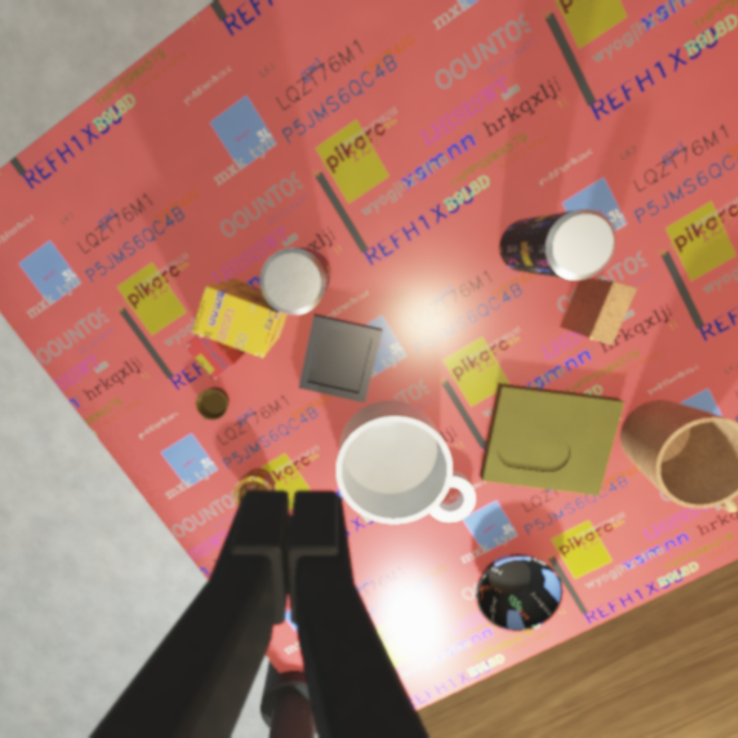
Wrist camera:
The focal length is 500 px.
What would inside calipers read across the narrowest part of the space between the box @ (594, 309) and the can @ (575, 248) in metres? 0.04
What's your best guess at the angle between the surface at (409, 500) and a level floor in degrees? 88
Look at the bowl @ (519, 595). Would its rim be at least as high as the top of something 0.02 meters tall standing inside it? Yes.
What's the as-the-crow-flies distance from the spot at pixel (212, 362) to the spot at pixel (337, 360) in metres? 0.13
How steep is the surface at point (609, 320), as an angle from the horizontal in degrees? 0
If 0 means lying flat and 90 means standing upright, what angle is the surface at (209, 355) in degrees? 0
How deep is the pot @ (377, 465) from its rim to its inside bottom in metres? 0.05
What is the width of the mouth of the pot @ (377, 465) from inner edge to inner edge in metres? 0.11
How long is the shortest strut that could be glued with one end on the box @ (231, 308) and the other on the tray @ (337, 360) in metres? 0.03
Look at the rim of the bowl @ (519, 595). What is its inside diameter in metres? 0.09
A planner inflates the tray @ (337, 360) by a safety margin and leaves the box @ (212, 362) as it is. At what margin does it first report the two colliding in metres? 0.06
